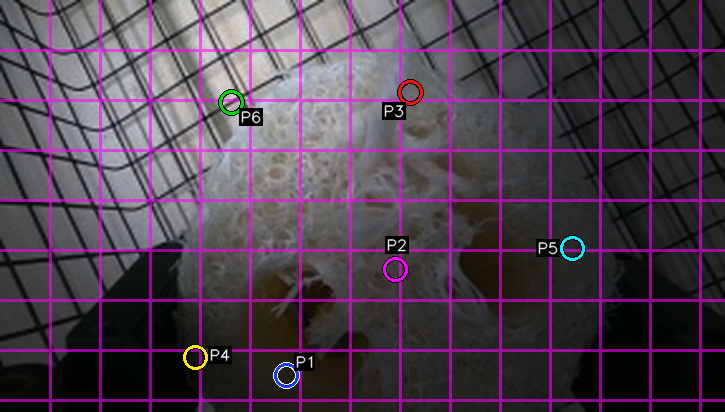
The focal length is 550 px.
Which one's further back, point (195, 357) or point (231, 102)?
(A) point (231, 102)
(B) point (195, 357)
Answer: A
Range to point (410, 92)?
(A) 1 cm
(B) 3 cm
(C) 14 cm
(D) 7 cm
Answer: D
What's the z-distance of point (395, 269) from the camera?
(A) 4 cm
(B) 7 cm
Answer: B
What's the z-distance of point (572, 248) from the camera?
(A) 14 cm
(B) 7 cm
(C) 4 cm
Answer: B
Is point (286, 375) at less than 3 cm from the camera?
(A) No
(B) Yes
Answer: A
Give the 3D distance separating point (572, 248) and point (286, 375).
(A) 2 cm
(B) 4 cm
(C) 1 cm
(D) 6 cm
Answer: B
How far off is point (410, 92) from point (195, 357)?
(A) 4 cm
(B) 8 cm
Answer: A
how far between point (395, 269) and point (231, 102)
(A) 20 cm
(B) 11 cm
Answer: B
